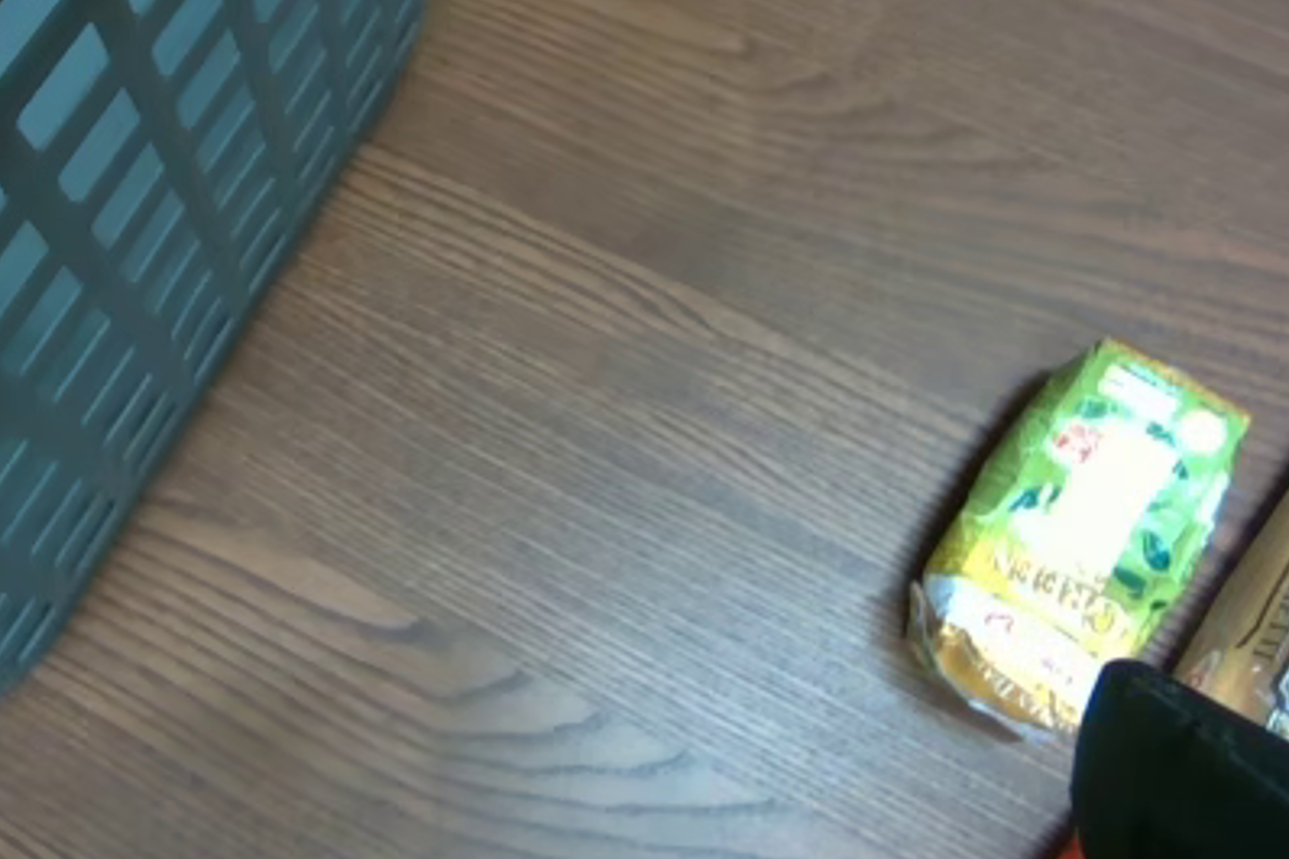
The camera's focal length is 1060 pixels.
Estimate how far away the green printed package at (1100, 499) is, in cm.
37.3
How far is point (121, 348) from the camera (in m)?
0.301
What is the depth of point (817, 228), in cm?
43.2
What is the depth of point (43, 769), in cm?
36.1
